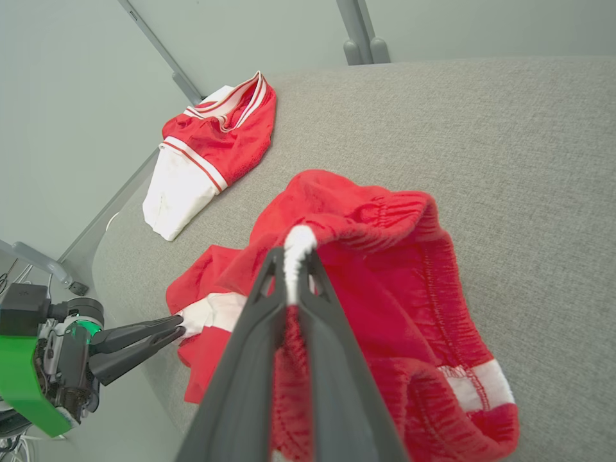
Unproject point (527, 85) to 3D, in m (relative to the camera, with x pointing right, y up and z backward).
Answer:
(0.173, 0.116, -0.260)

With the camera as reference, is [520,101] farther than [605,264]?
Yes

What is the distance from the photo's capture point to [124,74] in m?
0.974

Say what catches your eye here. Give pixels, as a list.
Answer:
- garment [384,256]

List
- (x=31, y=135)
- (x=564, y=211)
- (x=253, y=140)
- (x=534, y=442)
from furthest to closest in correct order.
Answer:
1. (x=31, y=135)
2. (x=253, y=140)
3. (x=564, y=211)
4. (x=534, y=442)

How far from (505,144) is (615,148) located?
0.195 feet

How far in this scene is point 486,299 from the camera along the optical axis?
0.602ft

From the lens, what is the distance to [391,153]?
272mm

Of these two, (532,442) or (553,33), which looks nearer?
(532,442)

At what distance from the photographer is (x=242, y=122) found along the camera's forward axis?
0.386m

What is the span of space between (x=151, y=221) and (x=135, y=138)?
2.808ft

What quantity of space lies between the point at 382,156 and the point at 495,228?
10.6cm

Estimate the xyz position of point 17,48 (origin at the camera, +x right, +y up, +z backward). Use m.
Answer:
(-0.784, 0.496, -0.760)

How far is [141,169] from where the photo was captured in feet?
3.592

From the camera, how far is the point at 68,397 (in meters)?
0.233

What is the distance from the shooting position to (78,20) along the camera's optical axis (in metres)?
0.839

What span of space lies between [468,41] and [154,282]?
0.646 m

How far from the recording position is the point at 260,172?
0.335m
